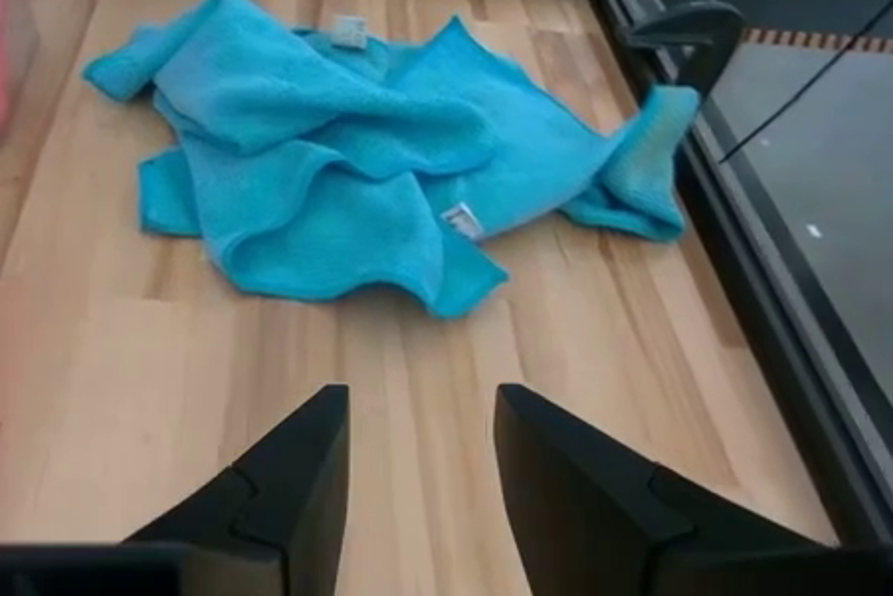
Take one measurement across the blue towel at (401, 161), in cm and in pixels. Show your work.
True span ≈ 28.3 cm
Edge pixels: (173, 130), (673, 200)
Apparent span = √((673 − 173)² + (200 − 130)²) = 505 px
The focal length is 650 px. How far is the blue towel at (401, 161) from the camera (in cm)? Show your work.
Distance = focal length × true span / apparent span = 650 × 28.3 / 505 = 36.4 cm
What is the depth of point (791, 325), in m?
0.330
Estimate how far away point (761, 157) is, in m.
1.778
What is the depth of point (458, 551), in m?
0.259
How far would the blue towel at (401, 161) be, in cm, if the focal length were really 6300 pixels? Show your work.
Distance = focal length × true span / apparent span = 6300 × 28.3 / 505 = 353.0 cm
